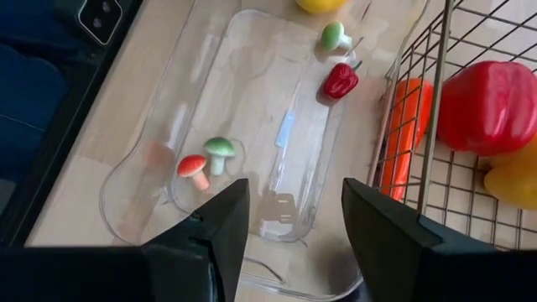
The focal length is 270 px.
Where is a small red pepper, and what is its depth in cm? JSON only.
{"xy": [341, 80], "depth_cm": 27.0}
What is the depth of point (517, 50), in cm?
32.8
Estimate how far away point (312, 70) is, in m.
0.296
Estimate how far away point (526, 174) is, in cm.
24.5
